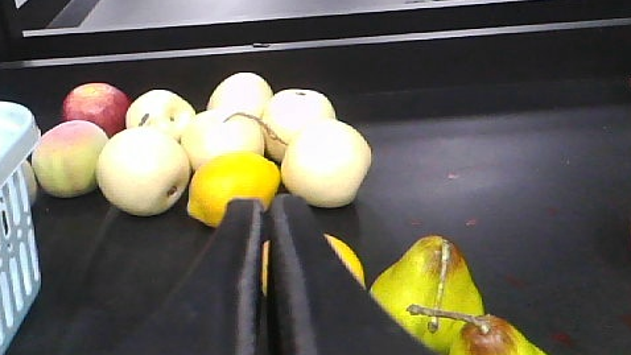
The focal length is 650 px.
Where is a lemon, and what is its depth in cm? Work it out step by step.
Pixel: (235, 174)
Edges: (189, 201), (277, 168)
Size in pixels = √((277 - 189)² + (201 - 168)²) = 94 px
Physical size ≈ 8.6 cm
Distance = focal length × physical size / size in pixels = 650 × 8.6 / 94 = 59.5 cm
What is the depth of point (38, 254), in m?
0.58
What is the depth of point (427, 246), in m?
0.42
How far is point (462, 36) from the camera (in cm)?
81.3
